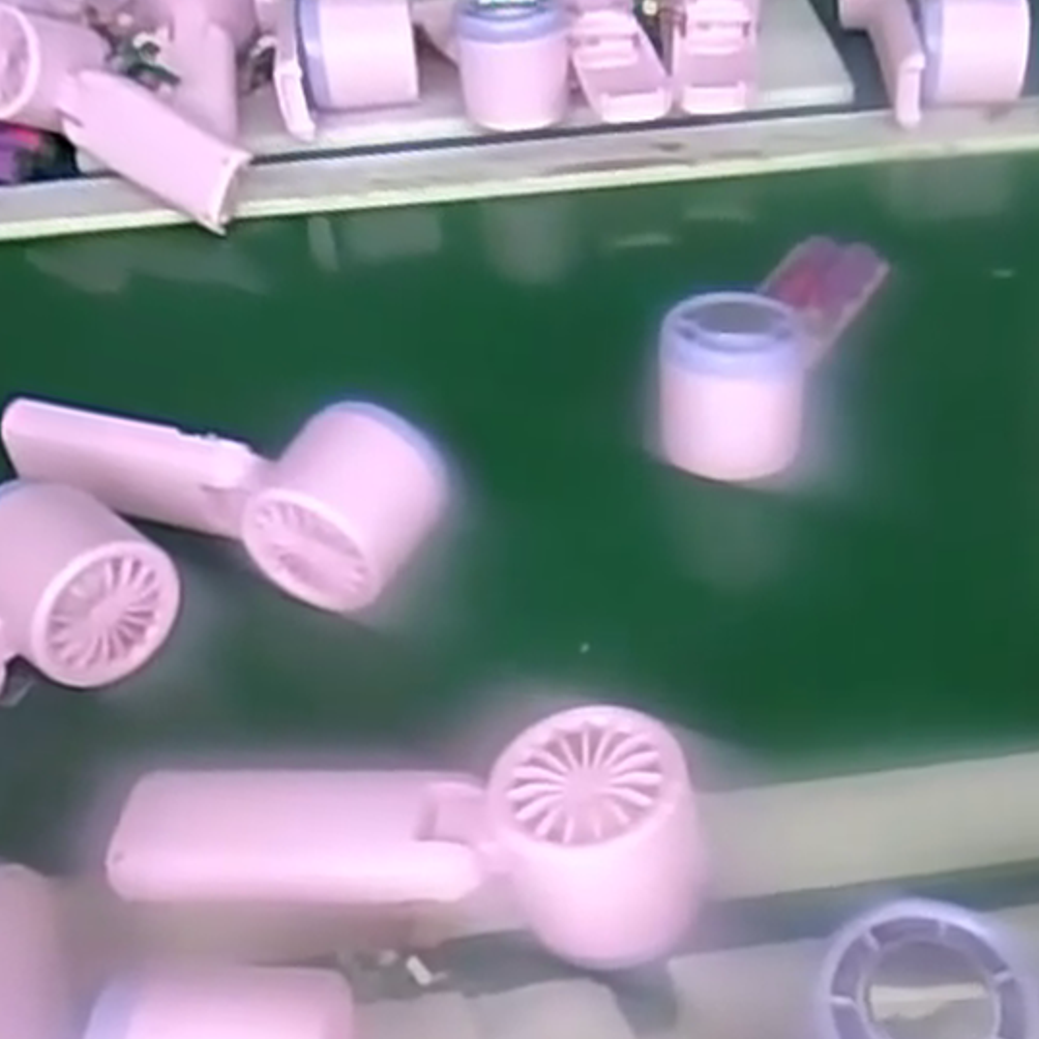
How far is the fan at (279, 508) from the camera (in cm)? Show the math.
Opposite edges: (18, 398), (403, 567)
Real size ≈ 15.4 cm
Size in pixels = √((403 - 18)² + (567 - 398)²) = 420 px
Focal length ≈ 1490 px
Distance from the camera = focal length × real size / size in pixels = 1490 × 15.4 / 420 = 54.6 cm
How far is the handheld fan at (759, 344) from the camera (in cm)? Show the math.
Opposite edges: (814, 237), (694, 474)
Real size ≈ 11.0 cm
Size in pixels = √((814 - 694)² + (474 - 237)²) = 266 px
Distance from the camera = focal length × real size / size in pixels = 1490 × 11.0 / 266 = 61.6 cm
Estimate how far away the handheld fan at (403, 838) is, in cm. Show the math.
Opposite edges: (105, 853), (704, 853)
Real size ≈ 17.0 cm
Size in pixels = 704 - 105 = 599 px
Distance from the camera = focal length × real size / size in pixels = 1490 × 17.0 / 599 = 42.3 cm
